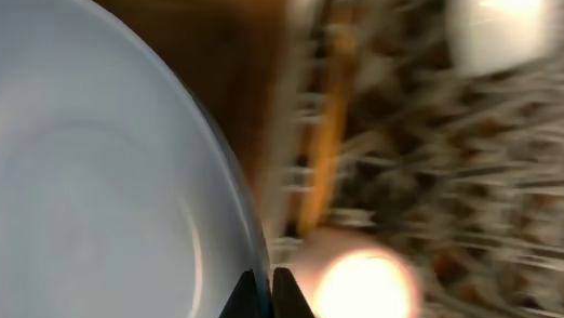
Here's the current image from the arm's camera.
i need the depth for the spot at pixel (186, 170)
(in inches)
5.0 inches.

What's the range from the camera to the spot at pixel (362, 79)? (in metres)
0.324 metres.

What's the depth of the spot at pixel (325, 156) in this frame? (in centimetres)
31.1 centimetres.

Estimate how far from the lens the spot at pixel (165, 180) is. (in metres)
0.128 metres.

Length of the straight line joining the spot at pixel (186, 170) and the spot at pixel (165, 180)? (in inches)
0.4 inches.

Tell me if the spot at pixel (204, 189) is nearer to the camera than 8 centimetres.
No.

